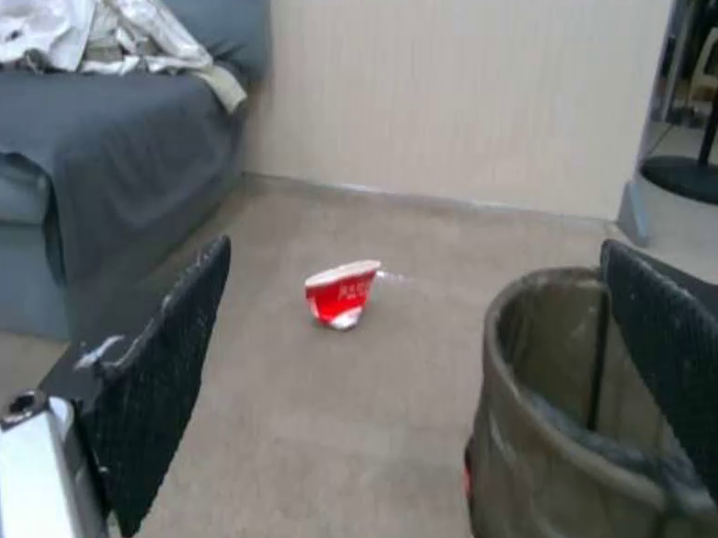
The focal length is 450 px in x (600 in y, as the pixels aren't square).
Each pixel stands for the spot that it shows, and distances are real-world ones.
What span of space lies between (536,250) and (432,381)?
0.56 metres

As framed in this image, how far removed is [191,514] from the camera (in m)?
0.54

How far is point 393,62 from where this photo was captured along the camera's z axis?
1.26 metres

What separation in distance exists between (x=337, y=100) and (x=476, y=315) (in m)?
0.66

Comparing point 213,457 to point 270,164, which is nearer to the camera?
point 213,457

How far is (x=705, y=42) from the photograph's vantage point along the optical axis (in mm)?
3098

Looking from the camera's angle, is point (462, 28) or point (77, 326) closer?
point (77, 326)

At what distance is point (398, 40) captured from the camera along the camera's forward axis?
1245 mm

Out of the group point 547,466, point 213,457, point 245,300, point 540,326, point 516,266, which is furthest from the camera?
point 516,266

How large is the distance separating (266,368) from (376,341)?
7.94 inches

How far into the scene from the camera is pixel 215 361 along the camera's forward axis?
0.75 meters

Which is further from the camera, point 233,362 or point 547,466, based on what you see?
point 233,362

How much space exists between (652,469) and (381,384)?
0.48 m

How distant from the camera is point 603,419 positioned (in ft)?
1.68

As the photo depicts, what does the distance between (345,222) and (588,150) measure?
2.385 feet

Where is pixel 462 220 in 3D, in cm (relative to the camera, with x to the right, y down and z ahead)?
(29.7, -10.4, 128.1)

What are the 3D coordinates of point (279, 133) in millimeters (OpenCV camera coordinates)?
(-239, -305, 1357)

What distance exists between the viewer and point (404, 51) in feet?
4.12

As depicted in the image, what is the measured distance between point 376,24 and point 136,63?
2.029 ft

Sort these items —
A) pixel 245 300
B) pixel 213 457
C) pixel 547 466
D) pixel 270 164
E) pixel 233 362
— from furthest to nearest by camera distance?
pixel 270 164 → pixel 245 300 → pixel 233 362 → pixel 213 457 → pixel 547 466

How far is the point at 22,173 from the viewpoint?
614mm

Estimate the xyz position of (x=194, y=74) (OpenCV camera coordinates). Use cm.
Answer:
(-37.7, -33.5, 103.4)

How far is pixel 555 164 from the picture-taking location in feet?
4.31
